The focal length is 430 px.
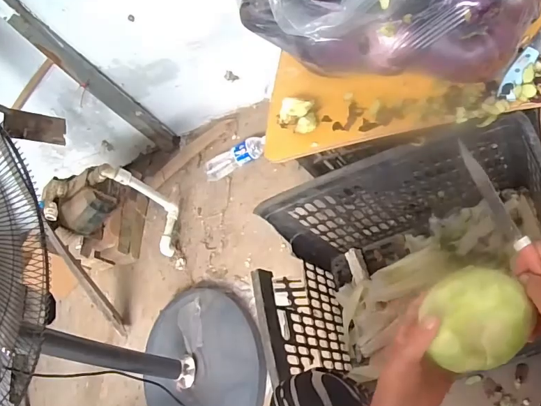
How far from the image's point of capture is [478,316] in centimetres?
32.2

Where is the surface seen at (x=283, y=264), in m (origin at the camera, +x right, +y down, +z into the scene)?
(0.031, 0.145, 1.023)

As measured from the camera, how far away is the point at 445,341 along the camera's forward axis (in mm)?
326

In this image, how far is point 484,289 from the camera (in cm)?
32.8

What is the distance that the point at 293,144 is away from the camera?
0.762 m

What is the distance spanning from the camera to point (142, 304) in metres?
1.257

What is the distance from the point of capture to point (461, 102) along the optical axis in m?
0.594

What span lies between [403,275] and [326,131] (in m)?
0.309

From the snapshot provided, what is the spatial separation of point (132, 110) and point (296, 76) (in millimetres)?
676

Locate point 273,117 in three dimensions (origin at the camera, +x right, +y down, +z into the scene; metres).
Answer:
(-0.003, -0.158, 0.807)

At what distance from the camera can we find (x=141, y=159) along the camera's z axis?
1534mm

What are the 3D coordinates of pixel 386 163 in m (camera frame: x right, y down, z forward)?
(0.182, -0.064, 0.663)

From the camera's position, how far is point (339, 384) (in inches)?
17.03

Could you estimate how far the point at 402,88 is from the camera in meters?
0.687
